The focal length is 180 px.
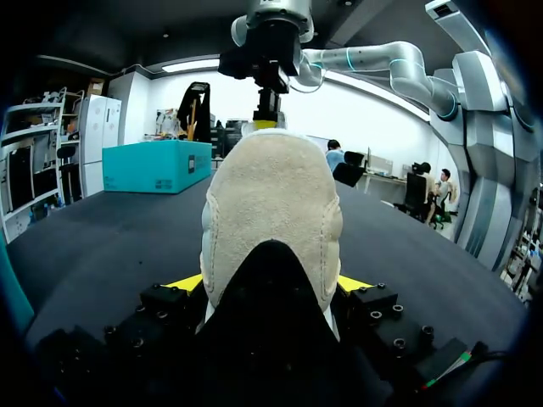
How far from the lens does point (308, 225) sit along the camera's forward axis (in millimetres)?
82

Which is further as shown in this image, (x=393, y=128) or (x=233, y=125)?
(x=393, y=128)

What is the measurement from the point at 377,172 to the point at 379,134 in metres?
0.84

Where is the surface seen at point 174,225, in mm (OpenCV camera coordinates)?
(-148, 28, 249)

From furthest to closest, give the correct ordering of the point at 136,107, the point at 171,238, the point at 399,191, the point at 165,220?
the point at 399,191 > the point at 136,107 > the point at 165,220 > the point at 171,238

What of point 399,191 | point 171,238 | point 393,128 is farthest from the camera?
point 399,191

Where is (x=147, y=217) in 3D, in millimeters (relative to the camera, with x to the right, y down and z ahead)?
(-217, 17, 263)

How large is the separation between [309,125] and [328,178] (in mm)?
3282

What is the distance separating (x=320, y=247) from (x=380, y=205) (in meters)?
0.53

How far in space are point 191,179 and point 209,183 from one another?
82 mm

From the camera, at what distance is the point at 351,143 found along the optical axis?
3.07 meters

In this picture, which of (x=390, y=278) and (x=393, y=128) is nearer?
(x=390, y=278)

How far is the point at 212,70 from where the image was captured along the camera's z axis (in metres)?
2.54

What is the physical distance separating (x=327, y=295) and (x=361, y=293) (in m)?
0.02

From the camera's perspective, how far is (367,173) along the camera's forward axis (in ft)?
9.34

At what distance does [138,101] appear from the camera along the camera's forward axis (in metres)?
2.33

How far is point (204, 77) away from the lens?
101.23 inches

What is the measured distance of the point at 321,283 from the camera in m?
0.08

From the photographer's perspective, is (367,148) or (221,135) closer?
(221,135)

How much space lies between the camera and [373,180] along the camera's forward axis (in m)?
3.29

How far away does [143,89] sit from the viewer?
92.15 inches

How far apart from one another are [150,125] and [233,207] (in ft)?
12.94

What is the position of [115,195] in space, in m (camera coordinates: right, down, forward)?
(-0.433, -0.035, 0.364)
